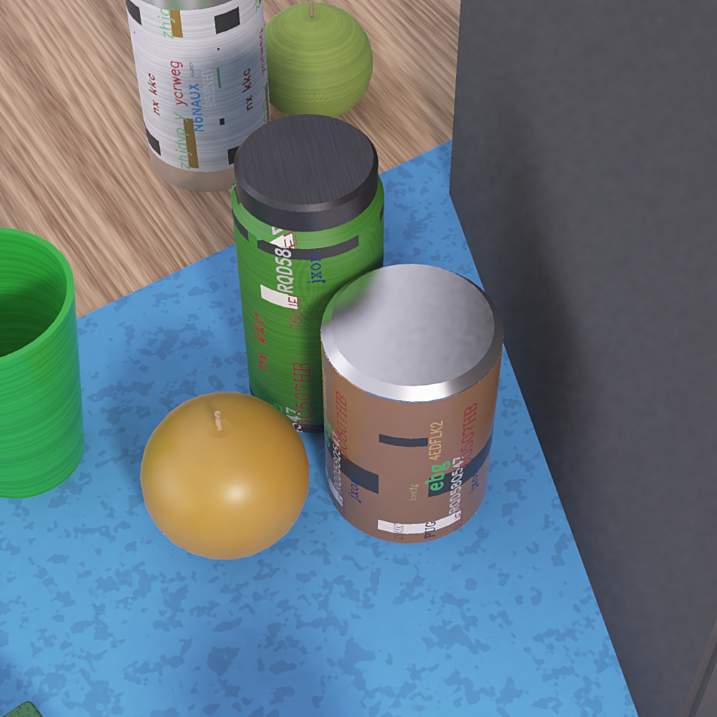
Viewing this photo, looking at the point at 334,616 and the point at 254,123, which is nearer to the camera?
the point at 334,616

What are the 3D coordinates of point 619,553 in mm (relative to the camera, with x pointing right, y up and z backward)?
(105, -78, -563)

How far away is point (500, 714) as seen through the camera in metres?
0.574

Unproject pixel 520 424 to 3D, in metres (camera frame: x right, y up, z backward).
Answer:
(0.077, -0.032, -0.670)

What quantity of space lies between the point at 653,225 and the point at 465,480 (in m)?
0.174

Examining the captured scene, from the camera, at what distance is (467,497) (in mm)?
612

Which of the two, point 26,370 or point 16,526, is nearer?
point 26,370

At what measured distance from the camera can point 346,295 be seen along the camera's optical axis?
1.888 ft

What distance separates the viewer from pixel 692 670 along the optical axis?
49.7cm

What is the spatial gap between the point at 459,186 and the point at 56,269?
239 mm

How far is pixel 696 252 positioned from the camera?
1.417 ft

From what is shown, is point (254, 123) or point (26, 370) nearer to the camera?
point (26, 370)

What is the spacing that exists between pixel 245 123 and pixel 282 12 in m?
0.079

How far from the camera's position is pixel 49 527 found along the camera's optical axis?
634 millimetres

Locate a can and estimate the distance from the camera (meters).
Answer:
(409,400), 0.545 meters

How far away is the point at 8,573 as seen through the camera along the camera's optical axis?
0.618 metres

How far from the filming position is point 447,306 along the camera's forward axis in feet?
1.874

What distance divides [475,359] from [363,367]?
0.146ft
